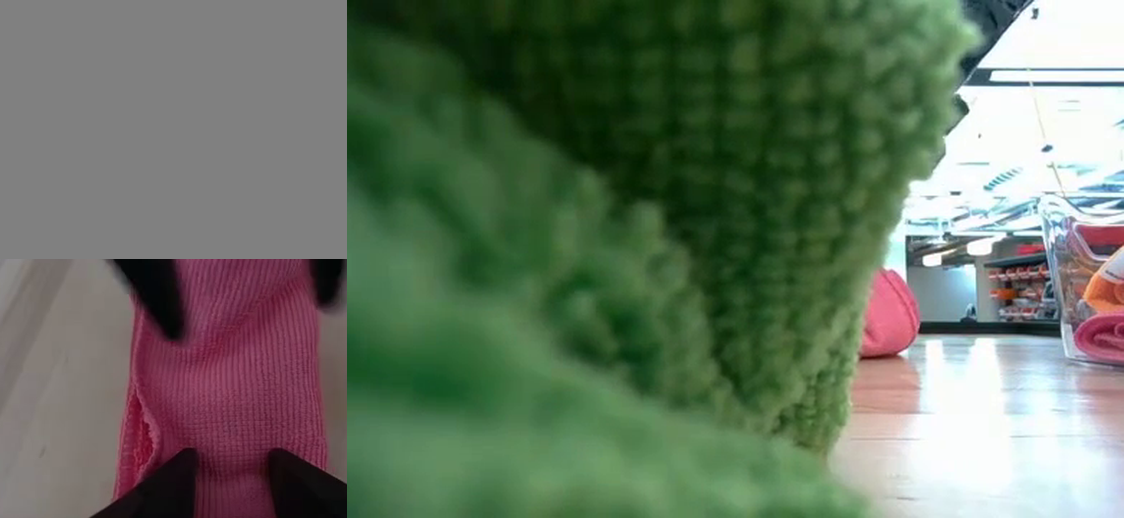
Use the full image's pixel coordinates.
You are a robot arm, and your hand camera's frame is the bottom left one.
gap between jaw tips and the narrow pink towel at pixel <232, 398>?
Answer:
2.6 centimeters
